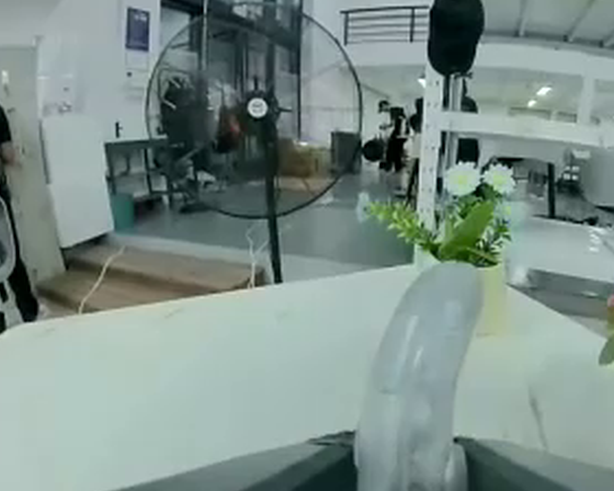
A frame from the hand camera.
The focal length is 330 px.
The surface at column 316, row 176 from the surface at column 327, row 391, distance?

43.5 inches

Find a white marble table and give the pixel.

column 141, row 386

